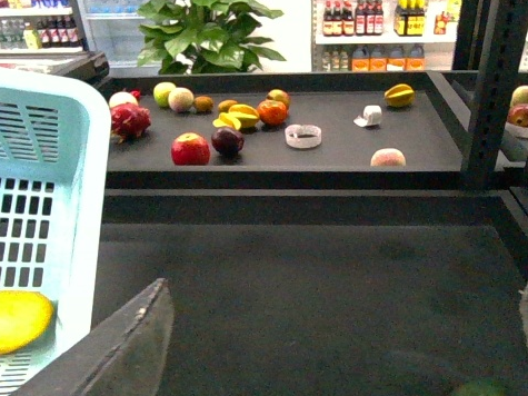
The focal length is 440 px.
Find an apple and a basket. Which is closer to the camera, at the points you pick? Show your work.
Apple: pixel (190, 147), depth ~ 108.0 cm
Basket: pixel (27, 135), depth ~ 43.6 cm
Comparison: 43.6 < 108.0
Answer: basket
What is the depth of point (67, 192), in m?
0.518
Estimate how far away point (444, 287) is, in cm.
72.3
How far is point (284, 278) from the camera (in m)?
0.754
